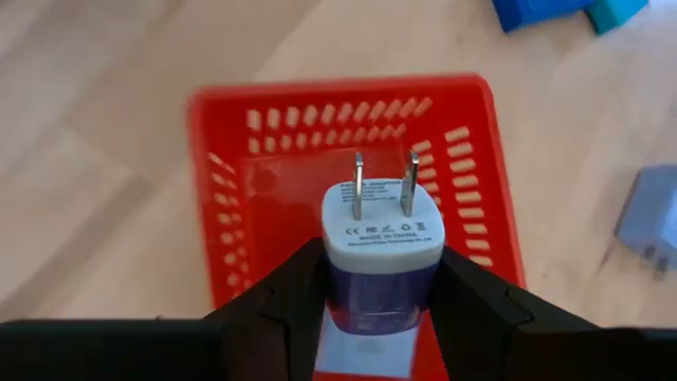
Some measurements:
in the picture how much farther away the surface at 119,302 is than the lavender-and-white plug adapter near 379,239 2.5 inches
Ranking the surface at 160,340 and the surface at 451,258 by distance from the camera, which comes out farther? The surface at 451,258
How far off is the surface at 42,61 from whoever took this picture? 5.6 inches
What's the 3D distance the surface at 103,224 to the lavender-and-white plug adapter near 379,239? 5.0 inches
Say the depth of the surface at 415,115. 6.1 inches
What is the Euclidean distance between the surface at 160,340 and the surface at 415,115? 5.5 inches
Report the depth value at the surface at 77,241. 5.6 inches
